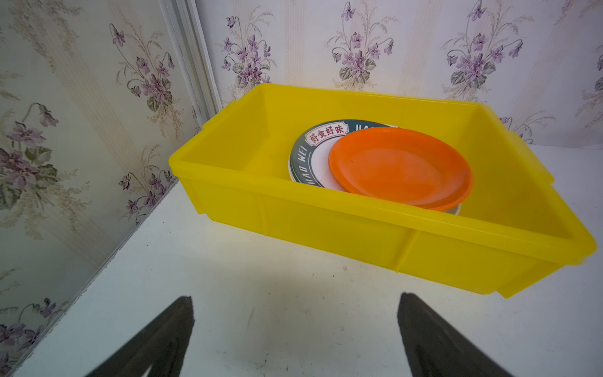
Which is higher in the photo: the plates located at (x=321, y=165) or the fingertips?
the plates located at (x=321, y=165)

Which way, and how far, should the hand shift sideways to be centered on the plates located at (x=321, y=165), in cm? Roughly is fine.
right by 3

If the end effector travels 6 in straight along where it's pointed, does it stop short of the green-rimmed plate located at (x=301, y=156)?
yes

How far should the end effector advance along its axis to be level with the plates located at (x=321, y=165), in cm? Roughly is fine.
20

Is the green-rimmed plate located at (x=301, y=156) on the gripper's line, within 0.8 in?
yes

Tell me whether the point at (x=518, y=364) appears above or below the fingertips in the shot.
below

